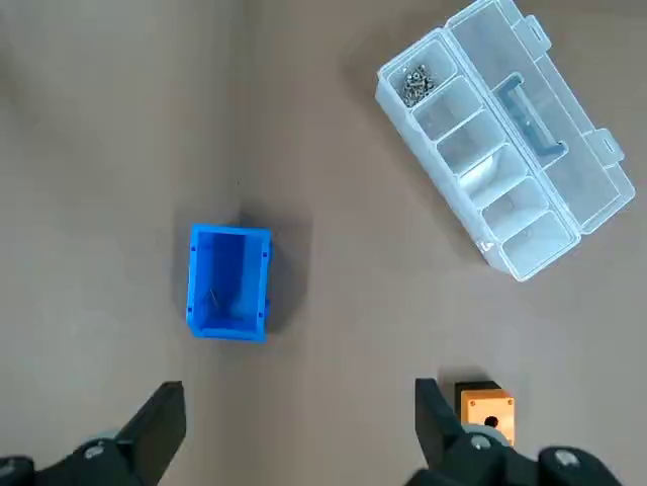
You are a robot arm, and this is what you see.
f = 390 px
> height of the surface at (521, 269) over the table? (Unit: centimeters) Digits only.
9
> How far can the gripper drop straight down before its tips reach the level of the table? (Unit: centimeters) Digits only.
48
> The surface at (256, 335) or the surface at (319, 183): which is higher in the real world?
surface at (256, 335)
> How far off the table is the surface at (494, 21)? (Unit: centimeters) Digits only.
5
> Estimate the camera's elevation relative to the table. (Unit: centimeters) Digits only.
63
